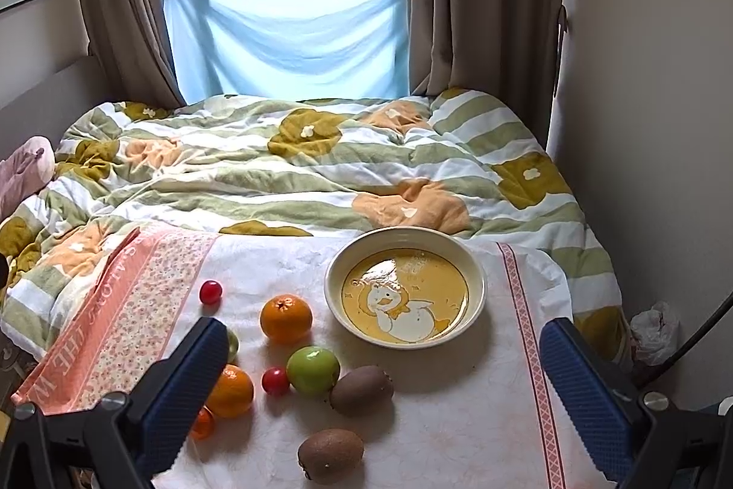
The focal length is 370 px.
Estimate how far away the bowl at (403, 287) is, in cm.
45.8
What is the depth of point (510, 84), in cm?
139.2
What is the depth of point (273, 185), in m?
0.985
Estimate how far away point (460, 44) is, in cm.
119.7
